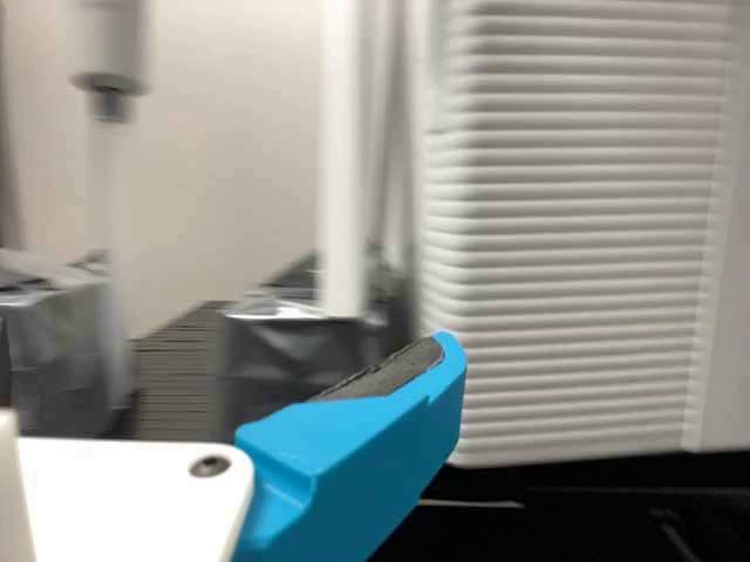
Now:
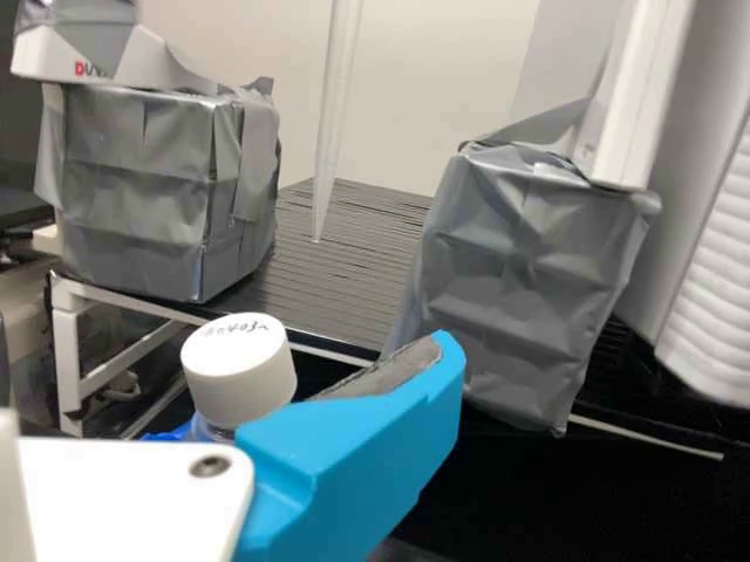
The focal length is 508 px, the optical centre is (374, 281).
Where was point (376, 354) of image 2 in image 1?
hidden
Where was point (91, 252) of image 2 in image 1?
out of view
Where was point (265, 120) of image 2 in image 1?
[88, 295]
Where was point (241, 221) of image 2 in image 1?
[74, 391]
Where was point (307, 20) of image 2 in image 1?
[161, 171]
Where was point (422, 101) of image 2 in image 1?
[280, 221]
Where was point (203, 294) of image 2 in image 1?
hidden
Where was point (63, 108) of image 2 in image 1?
out of view
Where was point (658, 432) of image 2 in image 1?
[461, 495]
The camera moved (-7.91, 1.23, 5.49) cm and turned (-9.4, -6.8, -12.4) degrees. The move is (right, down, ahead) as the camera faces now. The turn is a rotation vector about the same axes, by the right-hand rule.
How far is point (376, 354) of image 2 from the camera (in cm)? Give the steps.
In image 1: hidden, so can't triangulate
Estimated depth: about 28.6 cm
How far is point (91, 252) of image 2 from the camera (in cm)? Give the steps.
In image 1: out of view, so can't triangulate
Estimated depth: about 29.7 cm
